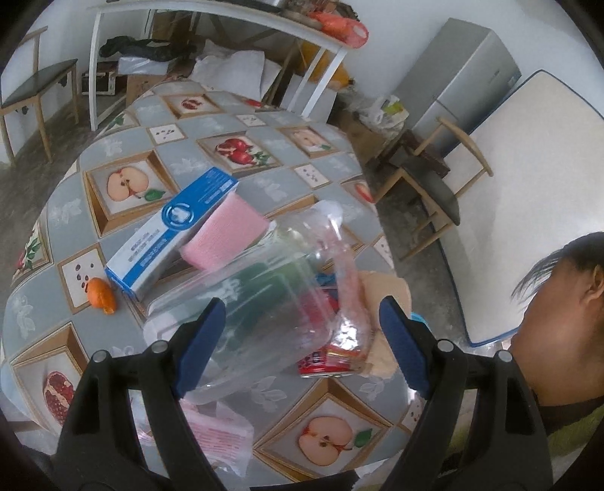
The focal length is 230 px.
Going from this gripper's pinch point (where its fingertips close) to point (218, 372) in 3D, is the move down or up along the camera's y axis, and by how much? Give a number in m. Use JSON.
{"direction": "down", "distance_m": 0.066}

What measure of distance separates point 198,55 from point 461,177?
197.7 cm

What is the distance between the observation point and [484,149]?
4.201 ft

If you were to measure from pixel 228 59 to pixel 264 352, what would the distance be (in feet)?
4.710

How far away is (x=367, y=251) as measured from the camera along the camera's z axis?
0.389 m

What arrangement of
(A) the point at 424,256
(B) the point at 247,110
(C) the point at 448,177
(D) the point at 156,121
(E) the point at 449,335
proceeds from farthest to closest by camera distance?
(C) the point at 448,177 → (A) the point at 424,256 → (E) the point at 449,335 → (B) the point at 247,110 → (D) the point at 156,121

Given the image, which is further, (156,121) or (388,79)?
(388,79)

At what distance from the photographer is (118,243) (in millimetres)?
212

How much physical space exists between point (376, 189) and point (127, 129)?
4.812 ft

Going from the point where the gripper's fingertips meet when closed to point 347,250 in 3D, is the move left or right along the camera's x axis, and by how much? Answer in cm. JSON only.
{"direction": "right", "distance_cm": 5.1}

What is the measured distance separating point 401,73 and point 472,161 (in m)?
1.095

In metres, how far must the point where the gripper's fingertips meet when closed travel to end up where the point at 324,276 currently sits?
0.098

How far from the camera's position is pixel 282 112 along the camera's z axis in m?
0.588

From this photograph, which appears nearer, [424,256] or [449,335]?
[449,335]

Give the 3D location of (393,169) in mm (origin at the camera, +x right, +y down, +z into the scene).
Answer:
(722, -566, 1705)

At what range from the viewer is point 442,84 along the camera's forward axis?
4.118ft

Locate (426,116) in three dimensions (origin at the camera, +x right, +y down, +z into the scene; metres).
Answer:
(0.979, -0.984, 1.455)

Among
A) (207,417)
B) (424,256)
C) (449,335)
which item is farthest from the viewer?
(424,256)

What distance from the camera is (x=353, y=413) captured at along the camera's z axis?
22.2 centimetres

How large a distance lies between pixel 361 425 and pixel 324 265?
21.4 centimetres

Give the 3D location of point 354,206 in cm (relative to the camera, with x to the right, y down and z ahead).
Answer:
(10.2, -6.8, 45.1)

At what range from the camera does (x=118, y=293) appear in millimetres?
186

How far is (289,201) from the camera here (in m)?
0.382

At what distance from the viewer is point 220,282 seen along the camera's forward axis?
0.590 feet

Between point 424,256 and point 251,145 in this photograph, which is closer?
point 251,145

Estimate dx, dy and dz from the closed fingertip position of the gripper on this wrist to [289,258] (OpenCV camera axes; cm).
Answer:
(-1.2, -1.9, 7.2)

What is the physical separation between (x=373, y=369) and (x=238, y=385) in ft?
0.435
